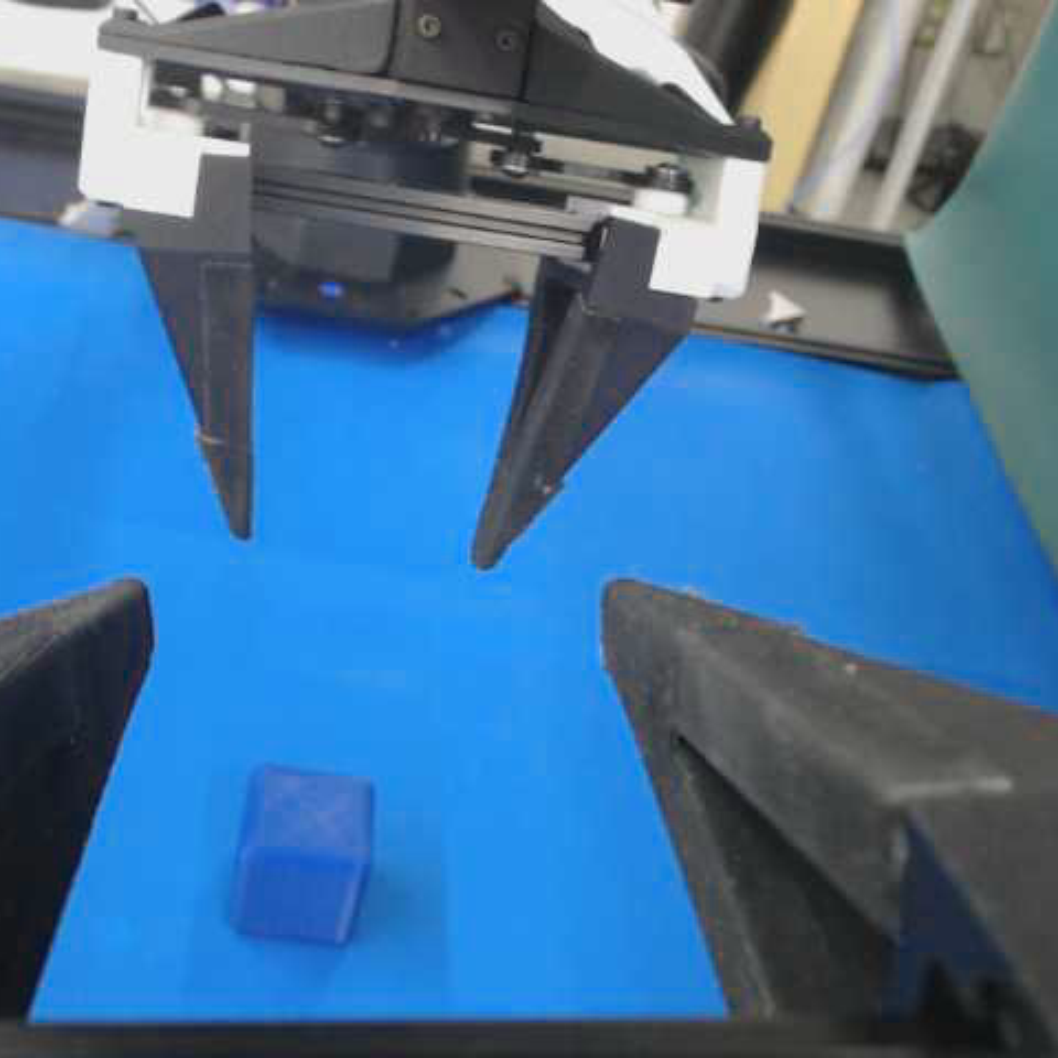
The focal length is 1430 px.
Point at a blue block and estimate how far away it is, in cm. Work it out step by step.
Pixel: (305, 836)
Endpoints: (238, 846), (369, 865)
Apparent size = √((369 - 238)² + (865 - 846)²) = 132 px
Actual size ≈ 4.0 cm
Depth = focal length × actual size / apparent size = 1430 × 4.0 / 132 = 43.3 cm
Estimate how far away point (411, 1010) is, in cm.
44.5
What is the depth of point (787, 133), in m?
2.892
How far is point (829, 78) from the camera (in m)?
2.829
